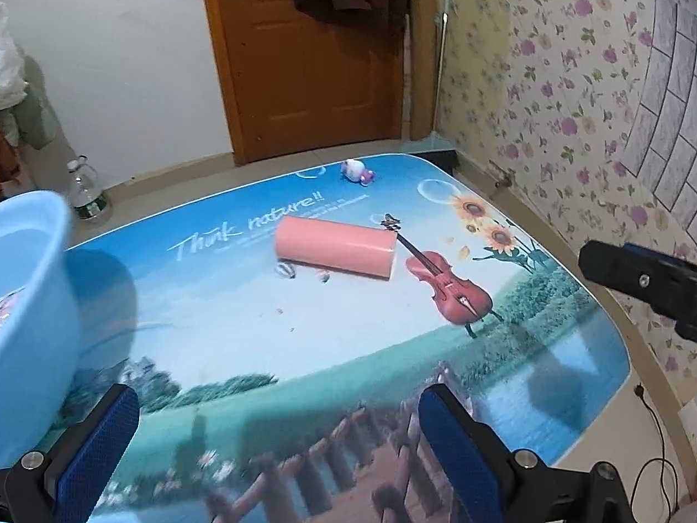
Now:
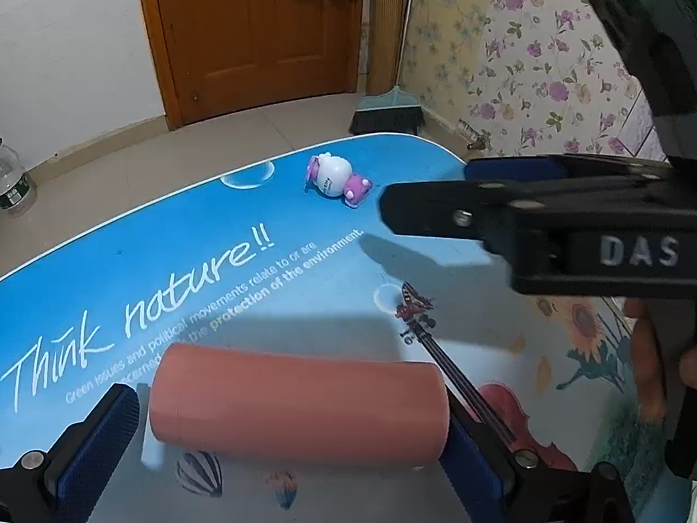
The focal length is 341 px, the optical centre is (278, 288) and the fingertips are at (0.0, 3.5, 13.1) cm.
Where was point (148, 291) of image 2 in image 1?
[260, 214]
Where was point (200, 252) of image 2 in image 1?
[287, 201]
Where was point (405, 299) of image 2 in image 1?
[386, 219]
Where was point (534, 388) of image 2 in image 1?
[457, 257]
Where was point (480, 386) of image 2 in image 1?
[423, 251]
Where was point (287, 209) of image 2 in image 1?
[331, 186]
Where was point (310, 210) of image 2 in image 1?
[342, 187]
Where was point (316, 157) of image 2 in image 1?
[346, 161]
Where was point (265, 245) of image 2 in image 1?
[319, 199]
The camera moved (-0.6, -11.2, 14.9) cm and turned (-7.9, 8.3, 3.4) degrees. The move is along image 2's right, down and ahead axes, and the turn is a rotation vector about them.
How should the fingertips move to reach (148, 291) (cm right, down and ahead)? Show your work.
Same point in image 1: (260, 214)
Lens distortion: small
With the camera's turn undone = (260, 214) rotated by (7.9, -8.3, -3.4) degrees = (202, 164)
Disparity in y = 164 - 291 = -127 px
Pixels from centre = 164 - 288 = -124 px
Depth = (focal length * move down - pixels from centre * move ahead) / disparity = (341 * (-11.2) - (-124) * 14.9) / (-127) = (-3819.2 - (-1847.6)) / (-127) = -1971.6 / (-127) = 15.5 cm
Right of the camera: about -6.2 cm
Down from the camera: about 0.1 cm
From the fingertips = (right, down, depth) - fingertips = (-6.2, 0.1, 15.5) - (0.0, 3.5, 13.1) = (-6.2, -3.4, 2.4) cm
Between the fingers? no
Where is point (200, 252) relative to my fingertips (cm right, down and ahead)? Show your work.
Same point in image 1: (287, 201)
Lens distortion: small
With the camera's turn undone = (287, 201) rotated by (7.9, -8.3, -3.4) degrees = (230, 149)
Disparity in y = 149 - 252 = -103 px
Pixels from centre = 149 - 288 = -139 px
Depth = (focal length * move down - pixels from centre * move ahead) / disparity = (341 * (-11.2) - (-139) * 14.9) / (-103) = (-3819.2 - (-2071.1)) / (-103) = -1748.1 / (-103) = 17.0 cm
Right of the camera: about -4.0 cm
Down from the camera: about -1.9 cm
From the fingertips = (right, down, depth) - fingertips = (-4.0, -1.9, 17.0) - (0.0, 3.5, 13.1) = (-4.0, -5.4, 3.9) cm
Between the fingers? no
